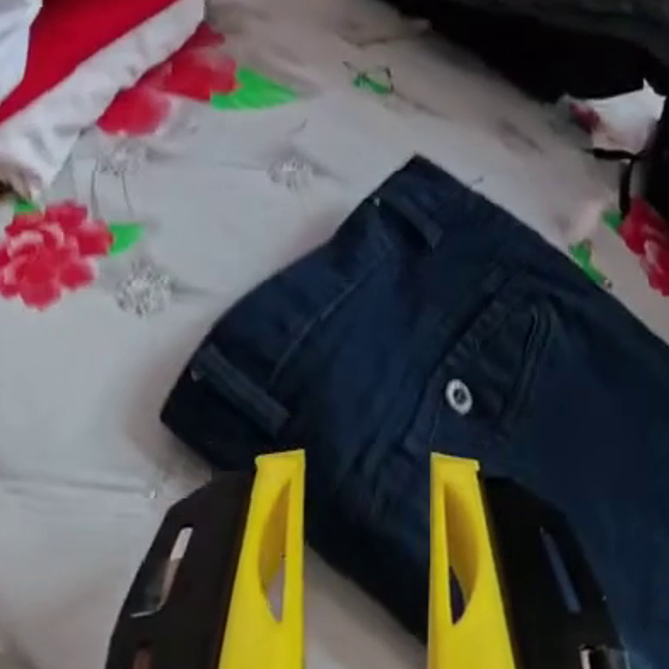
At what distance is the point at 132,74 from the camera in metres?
0.351

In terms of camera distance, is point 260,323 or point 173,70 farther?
point 173,70

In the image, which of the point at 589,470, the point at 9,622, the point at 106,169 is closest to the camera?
the point at 9,622

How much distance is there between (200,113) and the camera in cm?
37.3

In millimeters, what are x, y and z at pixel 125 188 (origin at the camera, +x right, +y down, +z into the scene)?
(-146, -108, 324)

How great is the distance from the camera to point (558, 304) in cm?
29.7

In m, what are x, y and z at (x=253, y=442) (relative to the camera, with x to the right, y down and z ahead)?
(-0.040, 0.051, 0.228)

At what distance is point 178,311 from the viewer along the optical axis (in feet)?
0.941

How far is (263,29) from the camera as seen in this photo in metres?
0.453

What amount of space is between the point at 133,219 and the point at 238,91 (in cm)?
16.2

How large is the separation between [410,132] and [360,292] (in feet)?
0.738

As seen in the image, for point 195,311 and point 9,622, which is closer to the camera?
point 9,622

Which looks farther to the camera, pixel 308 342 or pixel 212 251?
pixel 212 251

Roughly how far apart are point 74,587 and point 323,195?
0.299m

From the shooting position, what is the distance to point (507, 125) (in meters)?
0.470

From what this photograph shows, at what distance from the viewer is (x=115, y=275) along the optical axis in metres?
0.290

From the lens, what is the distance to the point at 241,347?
239 millimetres

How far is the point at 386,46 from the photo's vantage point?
1.590 ft

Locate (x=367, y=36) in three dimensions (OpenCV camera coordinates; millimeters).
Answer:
(29, -329, 487)

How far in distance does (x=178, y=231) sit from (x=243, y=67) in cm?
20.3

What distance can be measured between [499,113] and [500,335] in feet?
1.036

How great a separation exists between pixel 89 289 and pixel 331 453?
182 millimetres

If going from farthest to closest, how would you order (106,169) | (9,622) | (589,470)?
(106,169)
(589,470)
(9,622)
